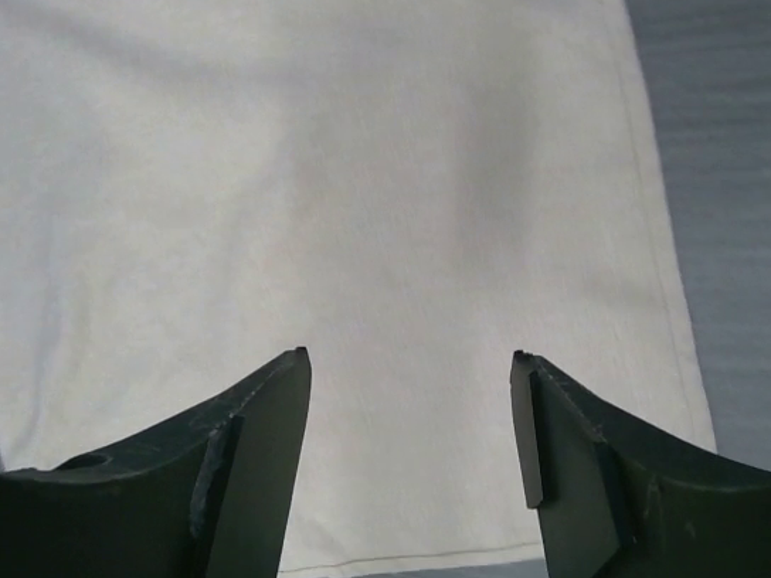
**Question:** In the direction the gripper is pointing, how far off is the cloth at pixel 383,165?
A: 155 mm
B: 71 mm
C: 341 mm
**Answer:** A

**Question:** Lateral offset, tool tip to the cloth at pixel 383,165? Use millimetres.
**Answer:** left: 18 mm

